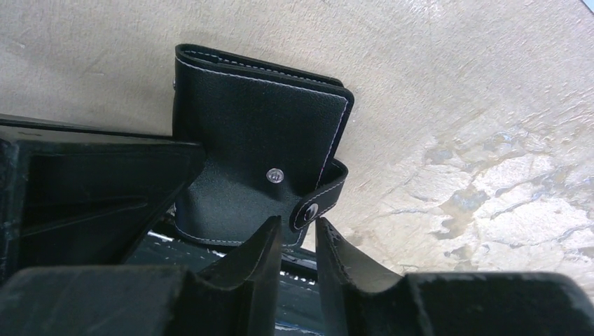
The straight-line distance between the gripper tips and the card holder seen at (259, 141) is 1.8 in.
